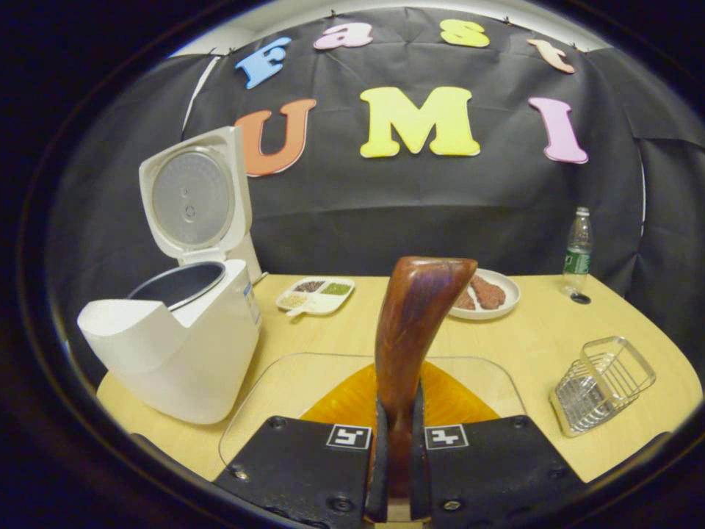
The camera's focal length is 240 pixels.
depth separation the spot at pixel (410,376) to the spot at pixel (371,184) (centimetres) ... 57.2
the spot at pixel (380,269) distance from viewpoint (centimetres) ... 73.1
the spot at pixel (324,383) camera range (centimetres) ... 28.7
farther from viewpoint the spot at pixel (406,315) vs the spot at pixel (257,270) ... spot at pixel (257,270)
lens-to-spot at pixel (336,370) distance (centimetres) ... 31.1
